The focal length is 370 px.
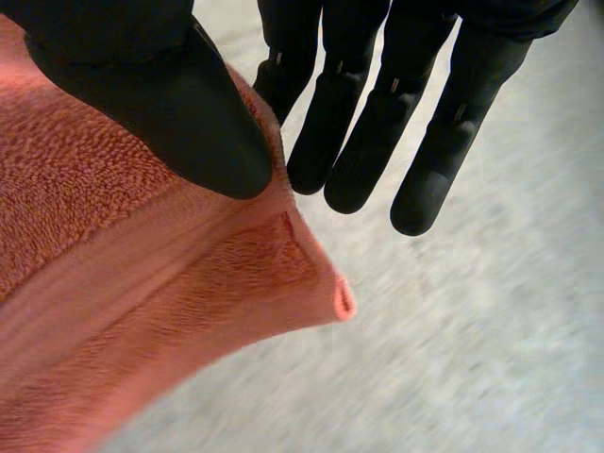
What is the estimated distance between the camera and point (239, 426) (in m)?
0.519

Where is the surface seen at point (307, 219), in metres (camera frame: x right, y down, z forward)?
(0.014, -0.007, 0.618)

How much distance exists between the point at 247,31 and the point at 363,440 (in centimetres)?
70.4

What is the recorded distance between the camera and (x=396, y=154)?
2.321ft

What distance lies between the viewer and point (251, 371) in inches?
21.22

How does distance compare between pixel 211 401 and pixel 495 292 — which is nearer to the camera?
pixel 211 401

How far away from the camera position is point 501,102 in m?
0.837

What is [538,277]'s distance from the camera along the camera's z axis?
0.769m

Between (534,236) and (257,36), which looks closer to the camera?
(257,36)

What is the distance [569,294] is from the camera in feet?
2.594

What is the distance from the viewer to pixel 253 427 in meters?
0.525

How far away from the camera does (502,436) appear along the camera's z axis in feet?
2.169

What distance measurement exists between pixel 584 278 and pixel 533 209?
0.194 metres

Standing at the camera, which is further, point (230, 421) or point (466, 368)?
point (466, 368)

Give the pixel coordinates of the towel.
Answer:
(114, 293)

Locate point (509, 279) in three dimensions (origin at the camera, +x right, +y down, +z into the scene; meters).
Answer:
(0.422, 0.113, 0.740)

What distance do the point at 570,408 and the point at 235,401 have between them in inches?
26.21

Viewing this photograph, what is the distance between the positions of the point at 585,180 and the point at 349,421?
31.47 inches
